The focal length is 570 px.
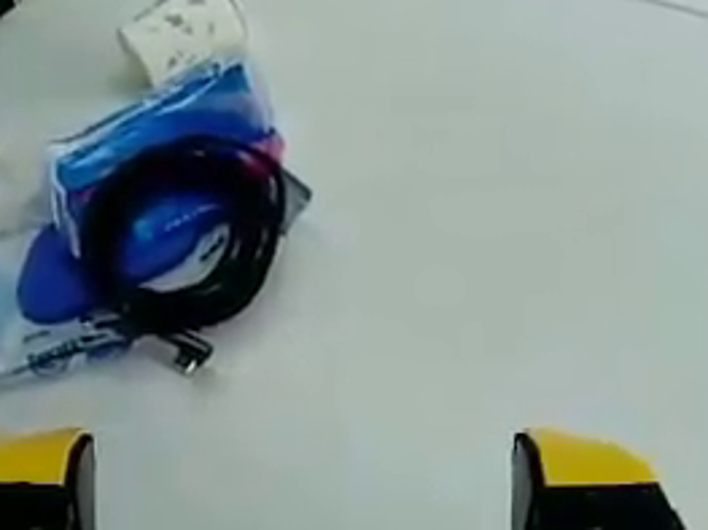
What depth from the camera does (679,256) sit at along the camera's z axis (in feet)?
0.885

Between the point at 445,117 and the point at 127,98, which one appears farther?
the point at 127,98

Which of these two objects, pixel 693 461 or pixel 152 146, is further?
pixel 152 146

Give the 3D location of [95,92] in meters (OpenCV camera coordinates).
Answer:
(-0.204, -0.134, 0.402)

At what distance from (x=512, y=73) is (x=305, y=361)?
0.252 m

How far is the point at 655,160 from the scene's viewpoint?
1.029ft

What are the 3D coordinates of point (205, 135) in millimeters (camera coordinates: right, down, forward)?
(-81, -70, 298)

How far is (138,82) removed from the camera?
40.5cm

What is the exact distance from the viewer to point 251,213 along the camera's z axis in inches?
11.16

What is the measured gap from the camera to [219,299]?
0.254 m

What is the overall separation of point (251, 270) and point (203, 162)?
0.074 metres

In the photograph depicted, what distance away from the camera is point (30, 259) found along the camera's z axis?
0.286 m

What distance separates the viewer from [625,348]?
0.243 meters

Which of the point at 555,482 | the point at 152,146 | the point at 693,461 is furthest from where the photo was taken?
the point at 152,146

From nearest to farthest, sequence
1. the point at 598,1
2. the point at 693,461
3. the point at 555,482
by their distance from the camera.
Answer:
the point at 555,482
the point at 693,461
the point at 598,1

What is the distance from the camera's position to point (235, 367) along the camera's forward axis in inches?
10.00

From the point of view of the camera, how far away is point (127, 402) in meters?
0.244

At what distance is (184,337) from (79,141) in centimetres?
16.1

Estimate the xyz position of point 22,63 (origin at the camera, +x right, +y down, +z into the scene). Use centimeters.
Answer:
(-31.4, -18.6, 44.9)

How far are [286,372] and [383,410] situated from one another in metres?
0.047

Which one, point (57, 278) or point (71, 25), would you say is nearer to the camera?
point (57, 278)

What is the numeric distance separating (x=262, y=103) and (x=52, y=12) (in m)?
0.392

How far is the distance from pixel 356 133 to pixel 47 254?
200 mm
